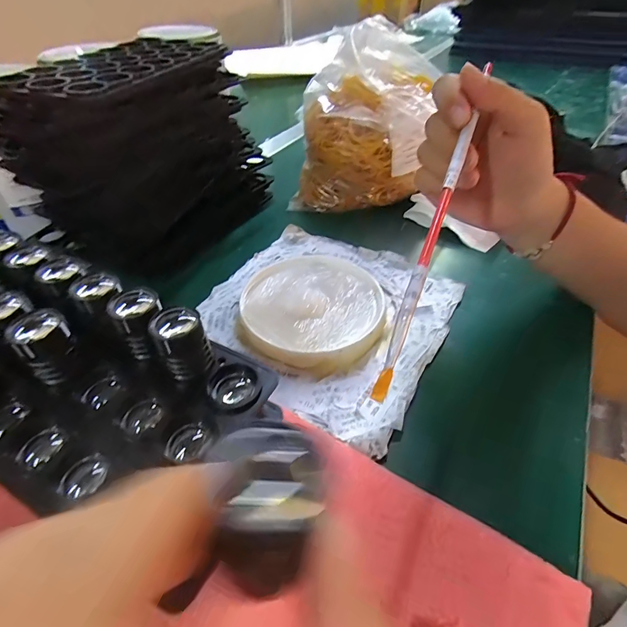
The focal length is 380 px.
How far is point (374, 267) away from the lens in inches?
14.94

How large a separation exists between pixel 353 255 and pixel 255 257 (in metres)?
0.100

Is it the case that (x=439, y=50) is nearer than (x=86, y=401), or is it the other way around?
(x=86, y=401)

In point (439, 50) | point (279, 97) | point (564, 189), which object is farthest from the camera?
point (439, 50)

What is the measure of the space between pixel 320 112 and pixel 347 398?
0.992ft

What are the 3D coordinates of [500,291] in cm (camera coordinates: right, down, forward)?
(17.7, -2.1, 36.4)

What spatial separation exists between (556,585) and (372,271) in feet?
0.870

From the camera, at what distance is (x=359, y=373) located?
287 millimetres

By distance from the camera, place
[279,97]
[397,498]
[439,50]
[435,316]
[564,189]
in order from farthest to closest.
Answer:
[439,50] → [279,97] → [435,316] → [564,189] → [397,498]

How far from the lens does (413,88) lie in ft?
1.256

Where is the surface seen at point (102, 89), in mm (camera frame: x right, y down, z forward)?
(-145, -154, 264)

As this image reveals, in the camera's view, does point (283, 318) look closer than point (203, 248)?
Yes

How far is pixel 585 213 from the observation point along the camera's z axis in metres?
0.293

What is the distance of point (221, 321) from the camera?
1.079 feet

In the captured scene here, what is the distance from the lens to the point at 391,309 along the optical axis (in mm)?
341

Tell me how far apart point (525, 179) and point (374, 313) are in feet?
0.463

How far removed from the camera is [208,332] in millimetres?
315

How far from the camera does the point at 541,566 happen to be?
0.624 feet

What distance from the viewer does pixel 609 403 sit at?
806 millimetres

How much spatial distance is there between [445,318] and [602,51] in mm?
1141

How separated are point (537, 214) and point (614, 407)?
75.3 cm

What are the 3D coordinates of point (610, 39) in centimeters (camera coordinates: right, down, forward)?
(75.8, -69.7, 97.9)

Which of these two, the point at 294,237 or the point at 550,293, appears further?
the point at 294,237
